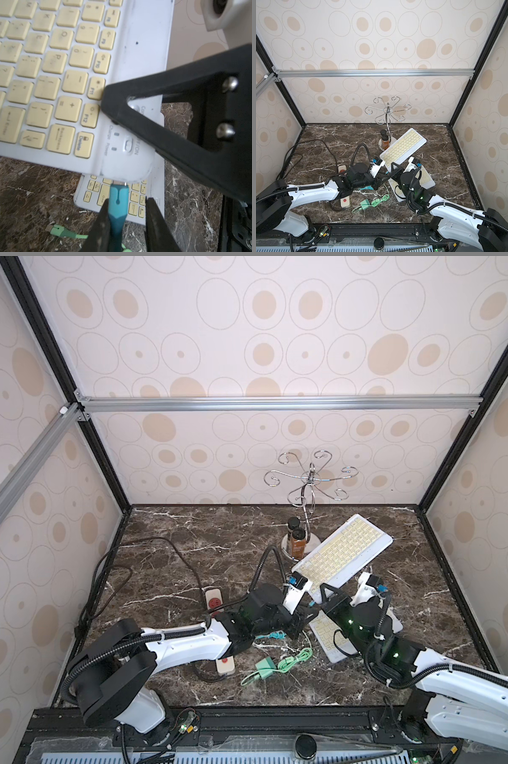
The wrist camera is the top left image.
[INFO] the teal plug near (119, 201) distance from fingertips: 2.5 centimeters
